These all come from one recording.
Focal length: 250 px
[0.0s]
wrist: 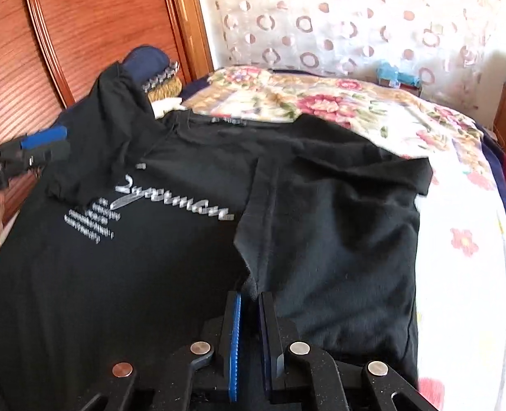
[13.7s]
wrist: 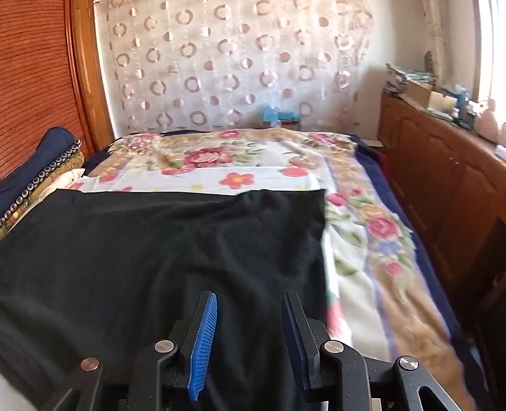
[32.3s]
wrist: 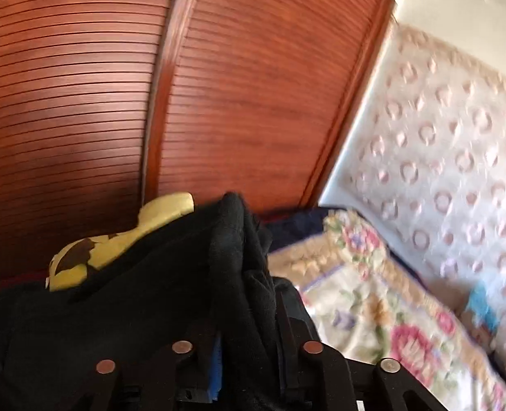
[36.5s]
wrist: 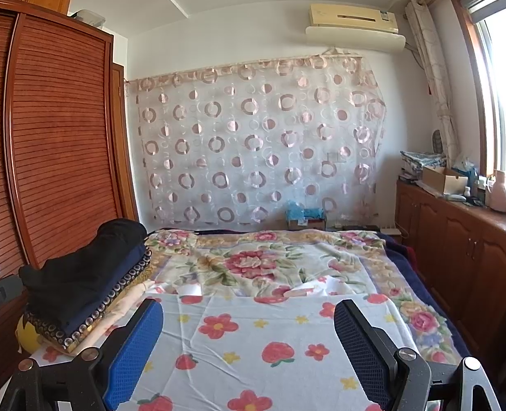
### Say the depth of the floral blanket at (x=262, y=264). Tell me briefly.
About 1.17 m from the camera.

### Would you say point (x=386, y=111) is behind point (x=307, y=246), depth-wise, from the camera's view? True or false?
True

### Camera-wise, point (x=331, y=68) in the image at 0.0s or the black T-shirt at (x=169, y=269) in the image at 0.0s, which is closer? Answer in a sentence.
The black T-shirt at (x=169, y=269) in the image at 0.0s sits closer.

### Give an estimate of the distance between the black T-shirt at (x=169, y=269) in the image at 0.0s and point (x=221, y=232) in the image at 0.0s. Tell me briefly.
roughly 0.05 m

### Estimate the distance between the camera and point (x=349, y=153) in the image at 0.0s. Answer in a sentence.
I'd say 0.24 m.

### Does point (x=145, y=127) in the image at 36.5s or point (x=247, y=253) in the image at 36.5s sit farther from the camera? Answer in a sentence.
Point (x=145, y=127) in the image at 36.5s is further.

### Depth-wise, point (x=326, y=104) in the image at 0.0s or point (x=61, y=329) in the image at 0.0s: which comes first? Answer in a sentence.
I'd say point (x=61, y=329) in the image at 0.0s.

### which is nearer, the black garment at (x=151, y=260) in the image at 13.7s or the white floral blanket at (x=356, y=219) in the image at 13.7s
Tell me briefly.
the black garment

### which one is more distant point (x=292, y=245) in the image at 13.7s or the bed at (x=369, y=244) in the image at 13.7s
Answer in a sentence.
The bed at (x=369, y=244) in the image at 13.7s is deeper.

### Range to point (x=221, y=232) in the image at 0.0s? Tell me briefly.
Approximately 0.19 m.

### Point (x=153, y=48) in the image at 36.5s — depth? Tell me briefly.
About 2.00 m from the camera.

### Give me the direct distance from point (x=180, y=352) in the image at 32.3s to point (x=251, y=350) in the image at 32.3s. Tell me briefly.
roughly 0.02 m

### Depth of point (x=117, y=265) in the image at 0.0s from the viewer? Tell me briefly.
Maybe 0.18 m.

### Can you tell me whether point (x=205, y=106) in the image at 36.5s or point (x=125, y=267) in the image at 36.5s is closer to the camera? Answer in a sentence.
The closer one is point (x=125, y=267) in the image at 36.5s.

